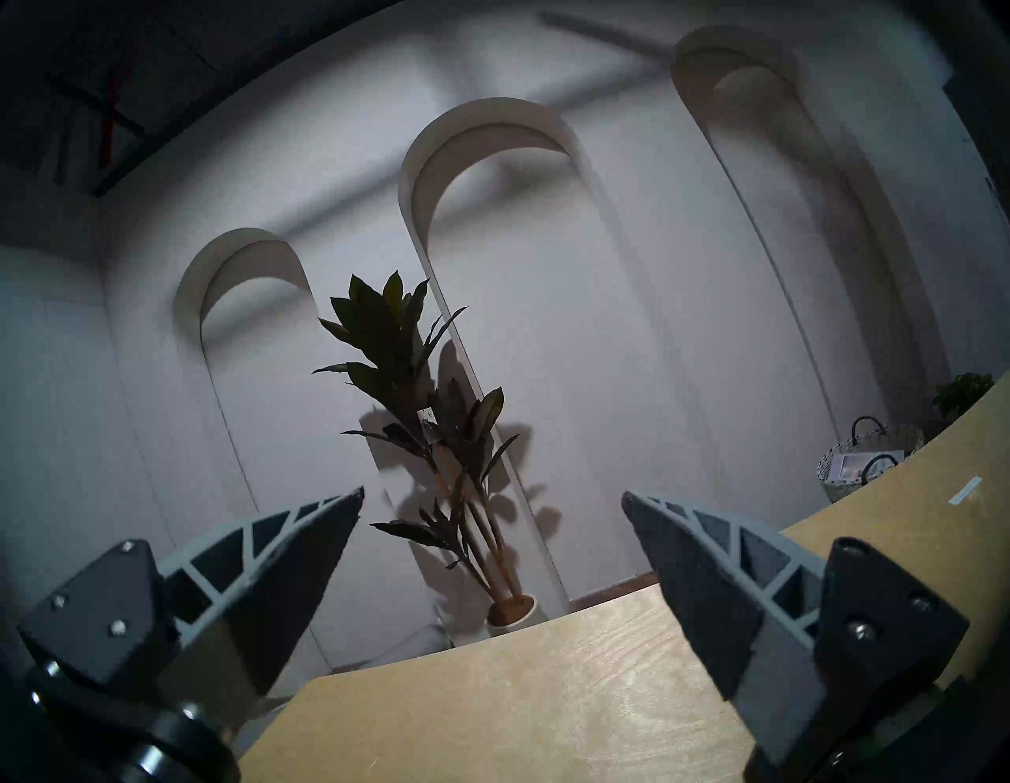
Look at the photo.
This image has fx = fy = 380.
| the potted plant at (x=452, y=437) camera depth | 139.1 cm. |
